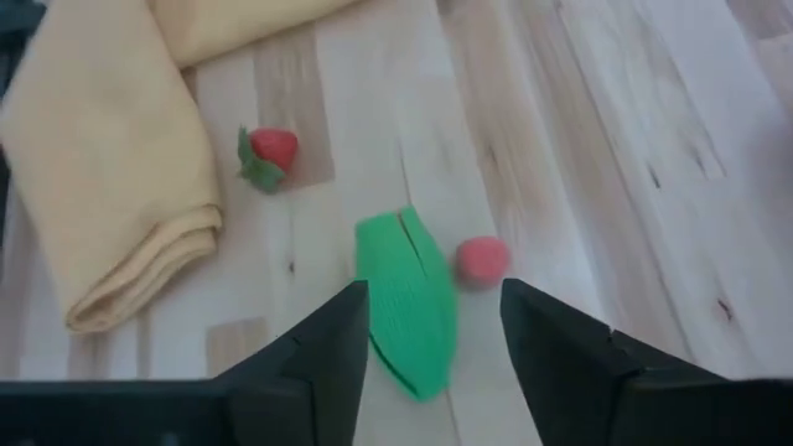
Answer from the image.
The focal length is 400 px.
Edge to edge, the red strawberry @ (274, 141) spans 0.027 m.
